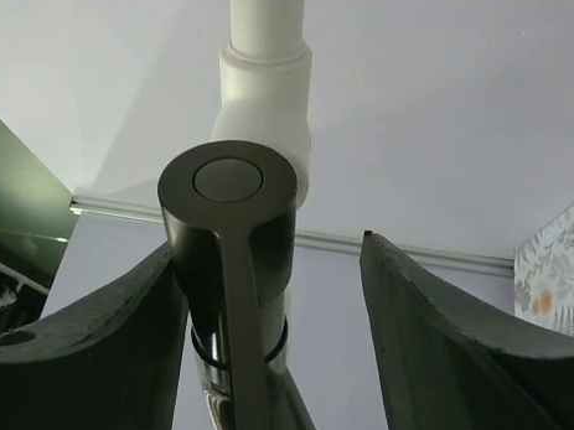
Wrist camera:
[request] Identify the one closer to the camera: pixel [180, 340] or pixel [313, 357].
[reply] Pixel [180, 340].
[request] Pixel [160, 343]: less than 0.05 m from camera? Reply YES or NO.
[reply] NO.
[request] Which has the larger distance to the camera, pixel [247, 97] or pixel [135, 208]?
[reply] Pixel [135, 208].
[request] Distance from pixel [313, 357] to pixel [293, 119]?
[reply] 0.837 m.
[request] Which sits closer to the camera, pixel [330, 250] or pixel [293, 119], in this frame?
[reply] Pixel [293, 119].
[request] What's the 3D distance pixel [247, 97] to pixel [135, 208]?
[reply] 0.934 m.
